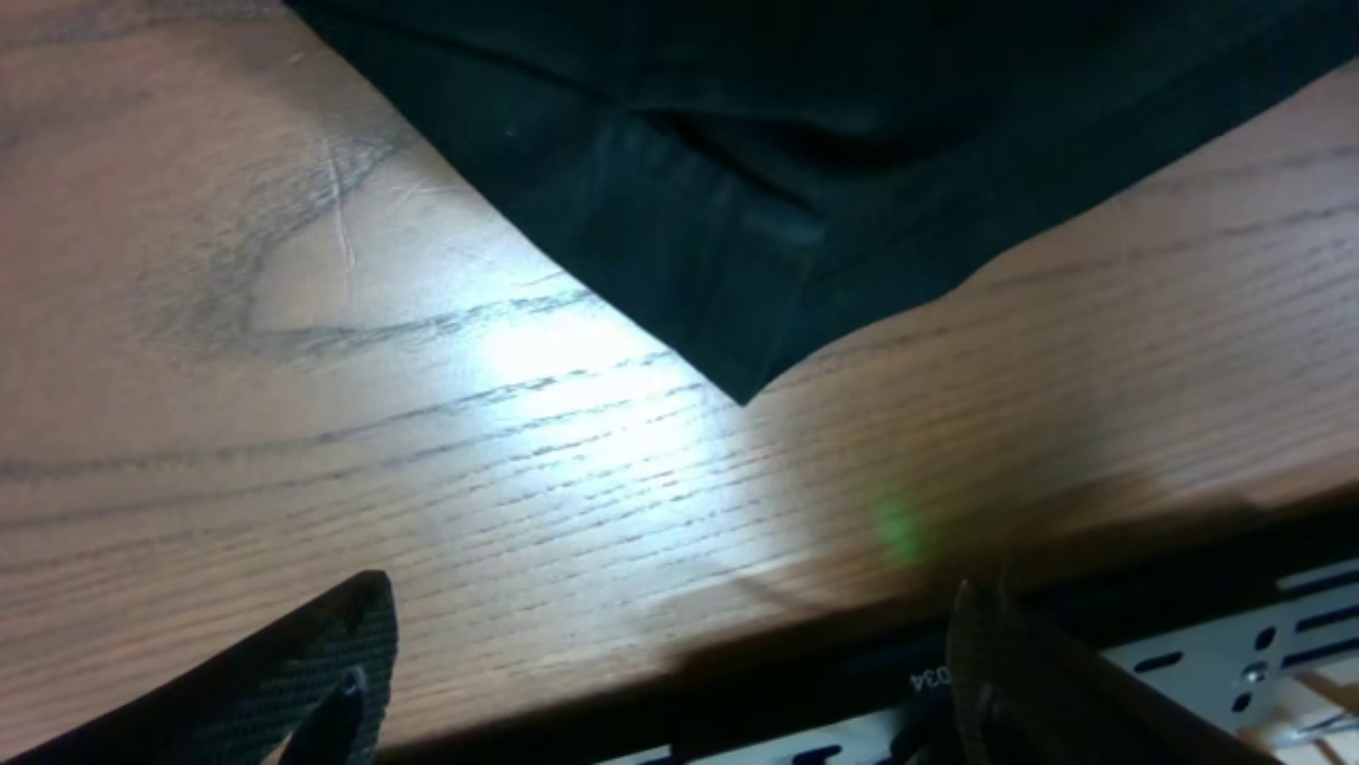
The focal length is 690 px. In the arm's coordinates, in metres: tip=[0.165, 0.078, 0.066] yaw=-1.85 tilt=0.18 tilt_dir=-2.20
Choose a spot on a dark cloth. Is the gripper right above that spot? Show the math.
Dark cloth: at (771, 160)
Where the gripper would land: (619, 366)
Error right in the picture ≈ 0.032 m
Error up in the picture ≈ 0.049 m
Picture right, in the arm's axes = (cos(yaw), sin(yaw)) = (cos(-1.85), sin(-1.85)) = (-0.276, -0.961)
Picture up, in the arm's axes = (-sin(yaw), cos(yaw)) = (0.961, -0.276)
Move = error right × picture right + error up × picture up = 0.032 × (-0.276, -0.961) + 0.049 × (0.961, -0.276) = (0.038, -0.044) m
Goal = tip + move = (0.165, 0.078) + (0.038, -0.044) = (0.203, 0.034) m
Distance to move = √(0.038² + (-0.044)²) = 0.058 m
Lined up (within 0.02 m)? 0.058 ≥ 0.02, so no
